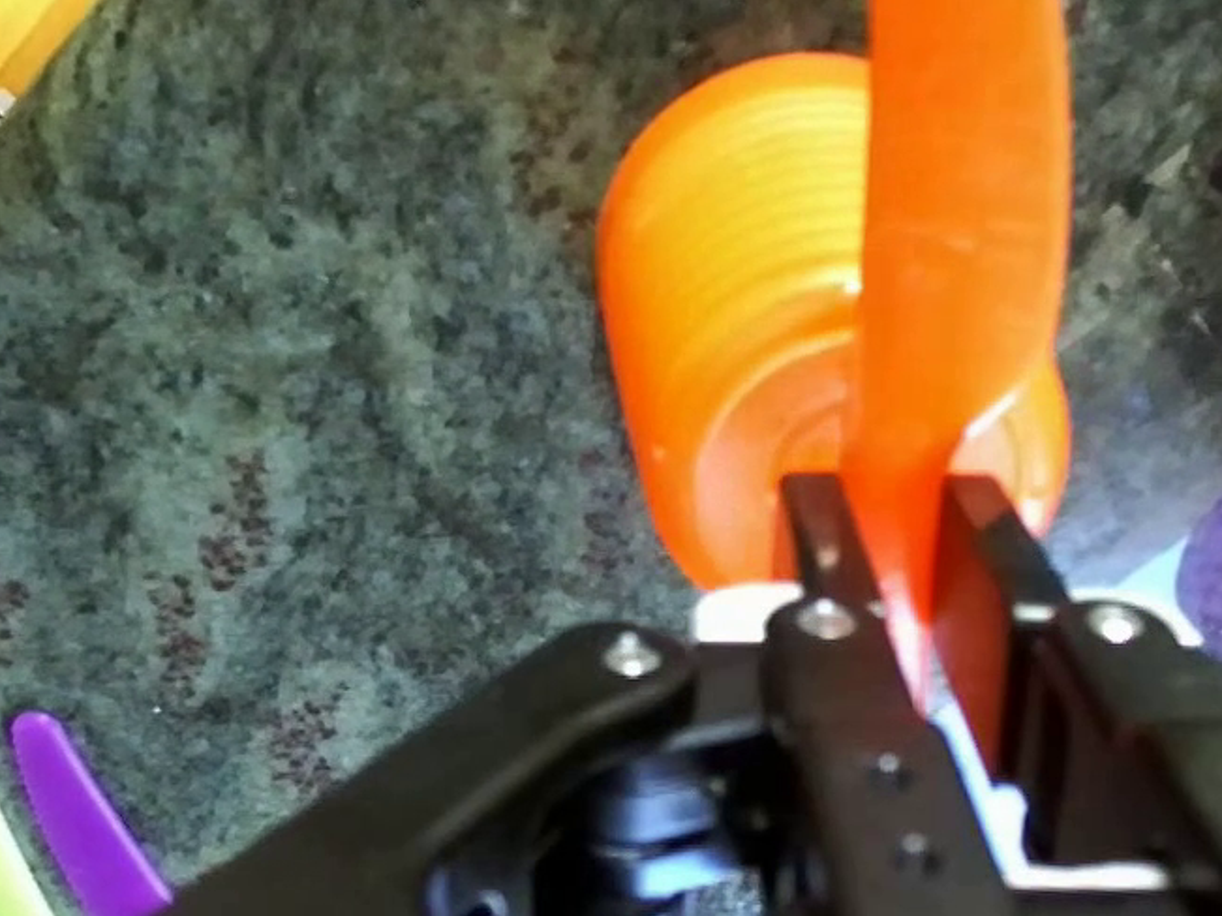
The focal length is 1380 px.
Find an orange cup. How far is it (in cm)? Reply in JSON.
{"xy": [738, 192], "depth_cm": 20.4}
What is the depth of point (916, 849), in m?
0.090
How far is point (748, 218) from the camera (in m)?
0.196
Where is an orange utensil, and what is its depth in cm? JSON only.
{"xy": [963, 261], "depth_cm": 15.3}
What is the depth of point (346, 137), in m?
0.248
